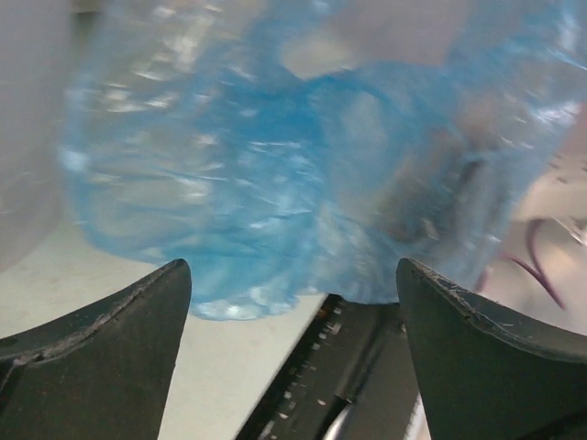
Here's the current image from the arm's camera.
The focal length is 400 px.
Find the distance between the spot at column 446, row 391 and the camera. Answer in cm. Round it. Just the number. 10
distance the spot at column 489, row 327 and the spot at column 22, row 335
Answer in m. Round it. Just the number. 0.10
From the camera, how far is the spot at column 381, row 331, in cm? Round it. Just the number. 42
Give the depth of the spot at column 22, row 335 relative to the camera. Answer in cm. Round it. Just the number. 8
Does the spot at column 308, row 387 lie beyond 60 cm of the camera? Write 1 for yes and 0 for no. 0
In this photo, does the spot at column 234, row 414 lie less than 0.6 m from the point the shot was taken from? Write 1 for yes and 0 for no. 1
